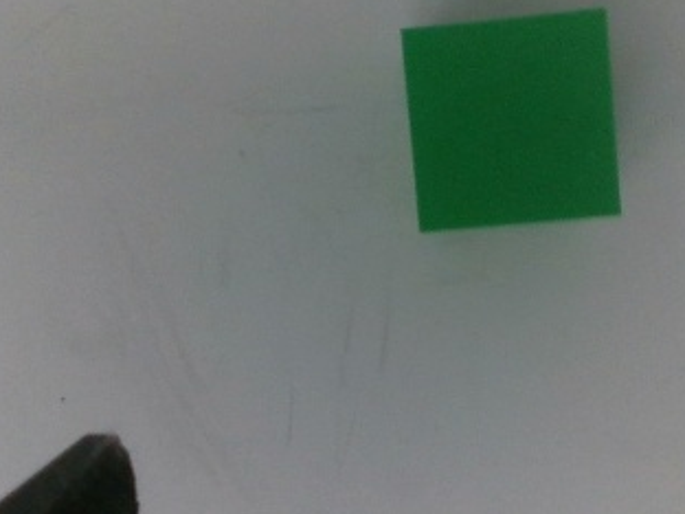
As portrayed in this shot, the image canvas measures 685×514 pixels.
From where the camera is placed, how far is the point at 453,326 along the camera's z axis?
284mm

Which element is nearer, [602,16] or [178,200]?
[602,16]

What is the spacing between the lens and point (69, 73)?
290 millimetres

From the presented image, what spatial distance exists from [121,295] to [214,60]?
0.242 ft

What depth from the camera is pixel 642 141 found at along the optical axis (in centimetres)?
27.4

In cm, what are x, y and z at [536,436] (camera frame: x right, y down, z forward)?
(5.6, 5.1, 28.4)

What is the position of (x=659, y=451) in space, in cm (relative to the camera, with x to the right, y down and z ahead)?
(9.0, 5.5, 28.0)

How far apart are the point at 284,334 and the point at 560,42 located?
0.116 metres

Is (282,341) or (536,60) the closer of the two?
(536,60)

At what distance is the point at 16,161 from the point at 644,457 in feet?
0.658

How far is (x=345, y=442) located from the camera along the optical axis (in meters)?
0.290

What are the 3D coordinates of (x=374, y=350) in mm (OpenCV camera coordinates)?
(9, 27, 287)

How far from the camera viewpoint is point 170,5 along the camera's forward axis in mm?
285

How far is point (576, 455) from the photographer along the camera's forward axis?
28.3 centimetres

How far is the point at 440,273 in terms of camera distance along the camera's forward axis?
0.283m

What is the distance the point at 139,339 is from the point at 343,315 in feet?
0.200

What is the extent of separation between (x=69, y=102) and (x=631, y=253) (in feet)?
0.547

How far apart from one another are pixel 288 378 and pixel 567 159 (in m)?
0.108

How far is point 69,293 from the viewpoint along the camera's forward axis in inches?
11.59

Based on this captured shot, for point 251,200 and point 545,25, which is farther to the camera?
point 251,200

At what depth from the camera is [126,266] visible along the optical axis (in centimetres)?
29.2
